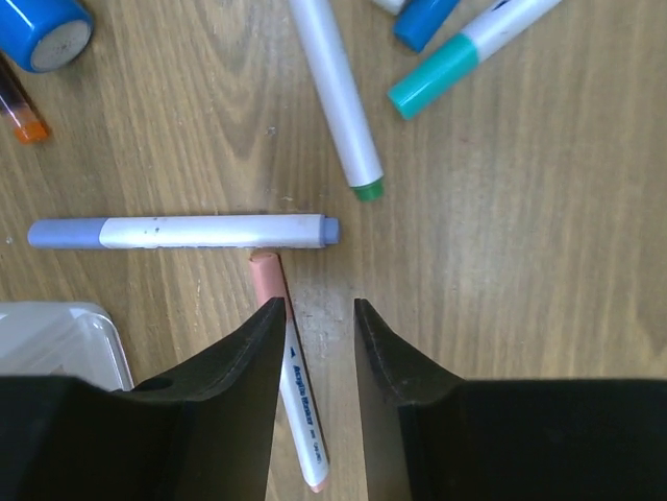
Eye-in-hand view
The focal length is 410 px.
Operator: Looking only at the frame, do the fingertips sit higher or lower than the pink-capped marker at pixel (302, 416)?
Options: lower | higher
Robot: higher
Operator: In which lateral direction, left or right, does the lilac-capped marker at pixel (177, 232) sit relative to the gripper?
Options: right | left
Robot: left
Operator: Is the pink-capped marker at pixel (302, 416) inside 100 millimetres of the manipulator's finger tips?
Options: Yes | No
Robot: Yes
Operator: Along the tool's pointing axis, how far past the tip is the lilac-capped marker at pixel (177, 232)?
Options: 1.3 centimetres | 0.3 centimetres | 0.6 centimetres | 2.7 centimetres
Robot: 2.7 centimetres
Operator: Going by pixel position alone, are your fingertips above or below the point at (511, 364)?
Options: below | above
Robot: above
